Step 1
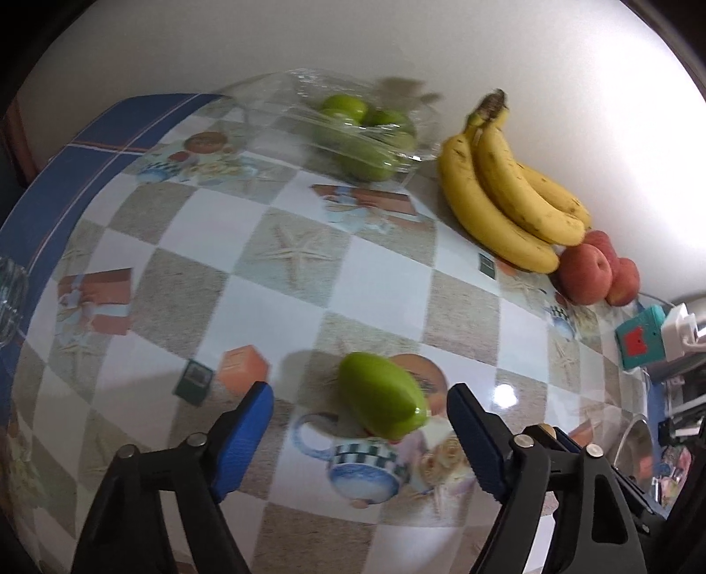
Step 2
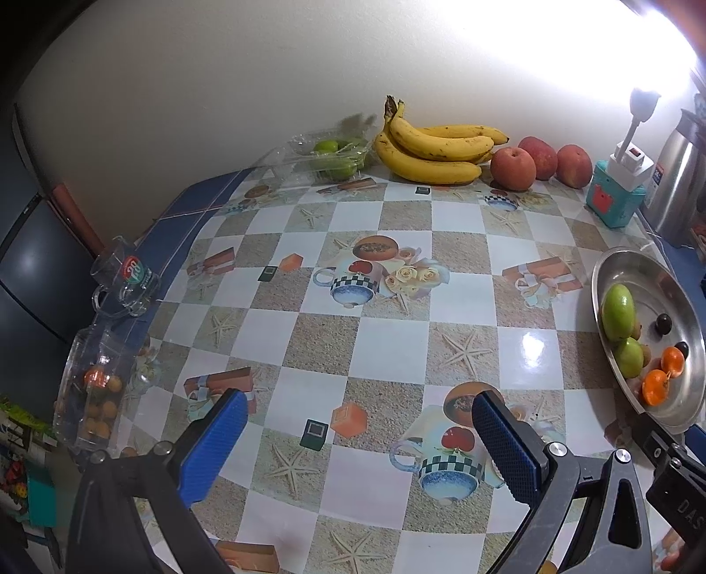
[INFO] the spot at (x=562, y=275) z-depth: 24.3 centimetres
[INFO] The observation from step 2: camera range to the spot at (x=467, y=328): 23.7 centimetres
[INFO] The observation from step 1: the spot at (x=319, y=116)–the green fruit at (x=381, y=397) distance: 21.0 centimetres
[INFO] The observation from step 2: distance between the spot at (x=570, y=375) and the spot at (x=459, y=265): 16.6 centimetres
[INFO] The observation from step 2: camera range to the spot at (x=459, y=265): 27.7 centimetres
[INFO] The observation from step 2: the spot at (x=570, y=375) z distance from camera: 18.8 centimetres
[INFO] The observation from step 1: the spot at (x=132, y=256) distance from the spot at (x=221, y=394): 12.3 centimetres
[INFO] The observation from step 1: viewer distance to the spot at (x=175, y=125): 21.1 centimetres
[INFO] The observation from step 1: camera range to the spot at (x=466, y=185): 20.5 centimetres
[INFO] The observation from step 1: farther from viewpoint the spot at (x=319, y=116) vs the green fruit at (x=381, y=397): The spot at (x=319, y=116)
